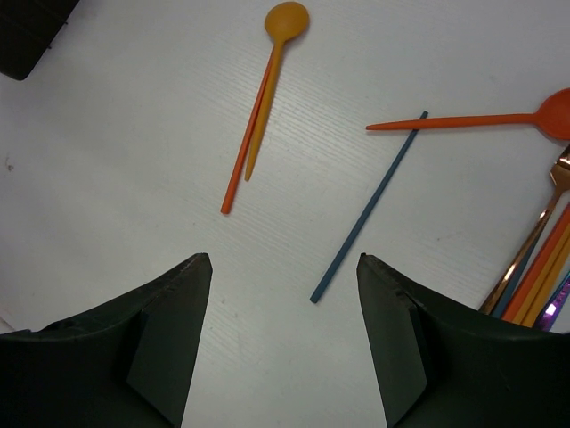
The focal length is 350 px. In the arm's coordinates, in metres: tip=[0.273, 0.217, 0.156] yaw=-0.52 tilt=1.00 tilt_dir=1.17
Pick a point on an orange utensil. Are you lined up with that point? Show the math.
Orange utensil: pixel (232, 186)
Going straight down, the gripper lands at: (320, 259)
Error right in the image ≈ -0.077 m
Error up in the image ≈ 0.066 m
Image right, in the arm's axes = (cos(yaw), sin(yaw)) = (cos(-0.52), sin(-0.52)) = (0.868, -0.497)
Image up, in the arm's axes = (-sin(yaw), cos(yaw)) = (0.497, 0.868)
Move = error right × image right + error up × image up = -0.077 × (0.868, -0.497) + 0.066 × (0.497, 0.868) = (-0.034, 0.096) m
Target = tip + move = (0.273, 0.217) + (-0.034, 0.096) = (0.239, 0.313) m
Length of the move = √((-0.034)² + 0.096²) = 0.102 m
Lined up (within 0.02 m)? 0.102 ≥ 0.02, so no
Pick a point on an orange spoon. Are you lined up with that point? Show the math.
Orange spoon: pixel (550, 118)
Going straight down, the gripper lands at: (320, 259)
Error right in the image ≈ 0.181 m
Error up in the image ≈ 0.107 m
Image right, in the arm's axes = (cos(yaw), sin(yaw)) = (cos(-0.52), sin(-0.52)) = (0.868, -0.497)
Image up, in the arm's axes = (-sin(yaw), cos(yaw)) = (0.497, 0.868)
Move = error right × image right + error up × image up = 0.181 × (0.868, -0.497) + 0.107 × (0.497, 0.868) = (0.210, 0.003) m
Target = tip + move = (0.273, 0.217) + (0.210, 0.003) = (0.483, 0.220) m
Length of the move = √(0.210² + 0.003²) = 0.210 m
Lined up (within 0.02 m)? 0.210 ≥ 0.02, so no
